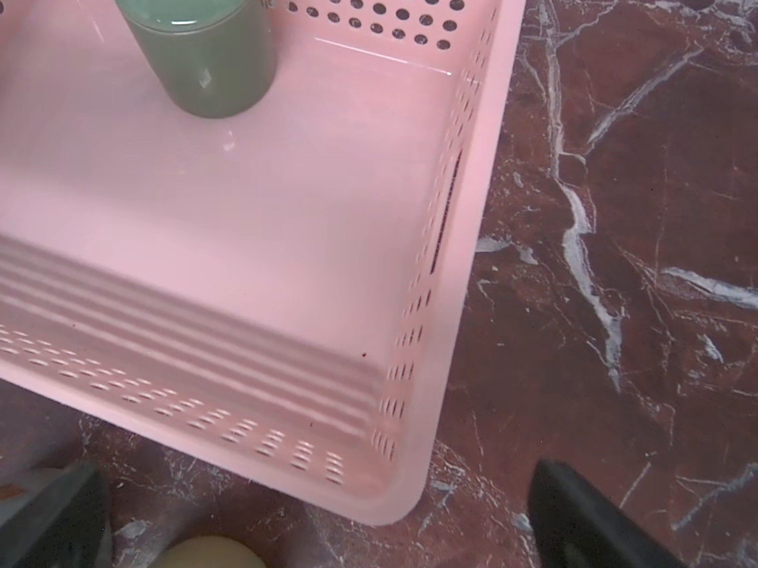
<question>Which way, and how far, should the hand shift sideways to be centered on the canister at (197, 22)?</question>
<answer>Should be 6.1 cm left.</answer>
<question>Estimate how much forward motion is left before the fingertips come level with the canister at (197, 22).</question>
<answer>Still 18.1 cm.</answer>
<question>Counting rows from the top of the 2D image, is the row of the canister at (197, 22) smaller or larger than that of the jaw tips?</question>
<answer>The row number is smaller for the canister at (197, 22).</answer>
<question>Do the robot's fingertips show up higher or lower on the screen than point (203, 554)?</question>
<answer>In the frame, the robot's fingertips appear higher than point (203, 554).</answer>
